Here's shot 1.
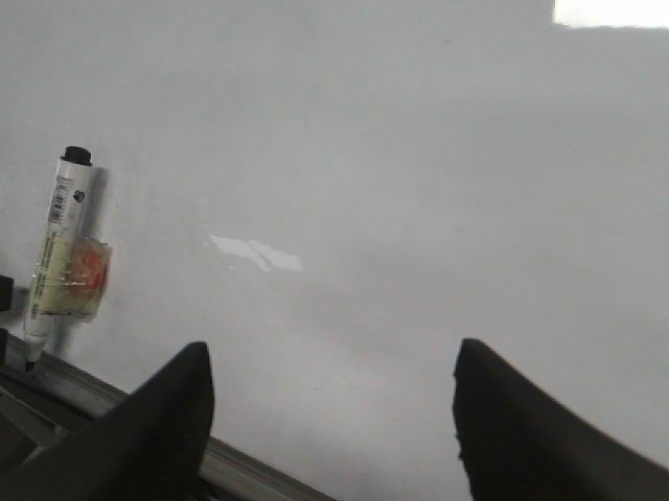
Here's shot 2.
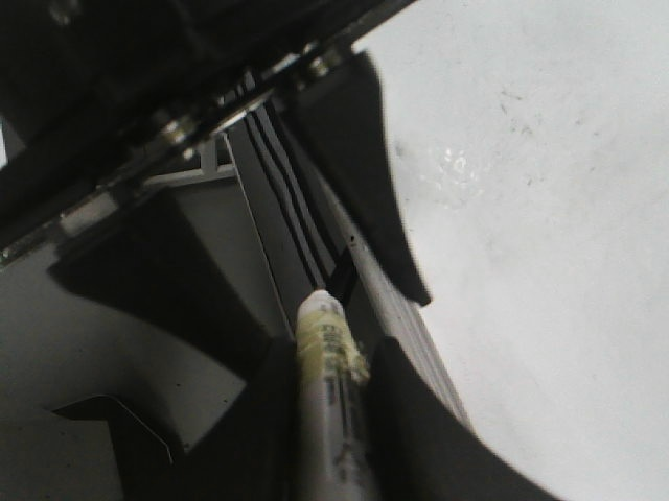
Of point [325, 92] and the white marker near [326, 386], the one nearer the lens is the white marker near [326, 386].
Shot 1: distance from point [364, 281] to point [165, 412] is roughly 6 in
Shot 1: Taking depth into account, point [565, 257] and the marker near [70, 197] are 10 in apart.
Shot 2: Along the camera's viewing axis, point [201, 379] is 41 in out.
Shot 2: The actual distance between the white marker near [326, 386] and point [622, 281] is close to 7 in.
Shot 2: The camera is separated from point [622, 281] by 8 in.
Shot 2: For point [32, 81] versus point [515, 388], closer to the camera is point [32, 81].
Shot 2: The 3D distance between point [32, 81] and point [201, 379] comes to 40 in.
